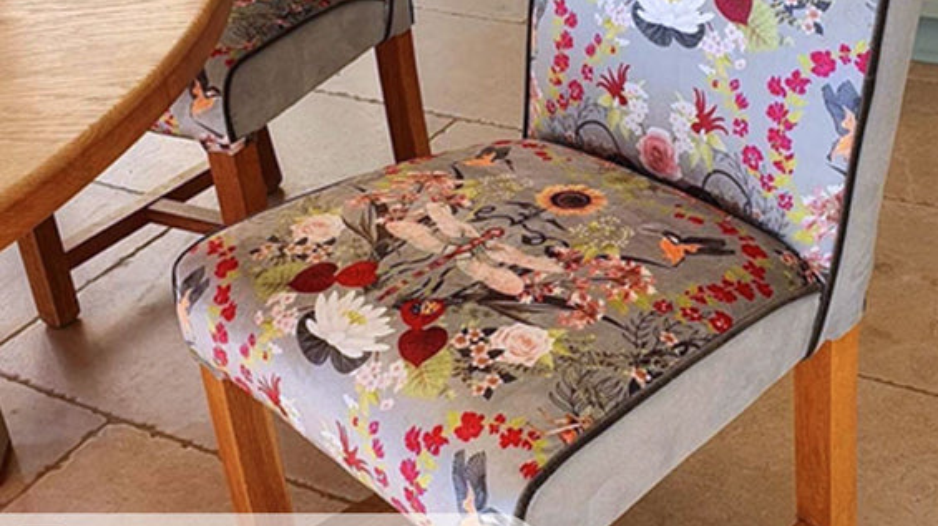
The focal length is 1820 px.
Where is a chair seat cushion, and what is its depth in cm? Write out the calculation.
Position in the image: (473, 314)
Edges: (190, 344), (807, 279)
Size in the image = √((807 - 190)² + (344 - 279)²) = 620 px
Physical size ≈ 58.5 cm
Distance from the camera = focal length · physical size / size in the image = 1820 · 58.5 / 620 = 171.7 cm
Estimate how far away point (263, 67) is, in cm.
221.6
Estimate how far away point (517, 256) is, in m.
1.760
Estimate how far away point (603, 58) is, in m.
1.901
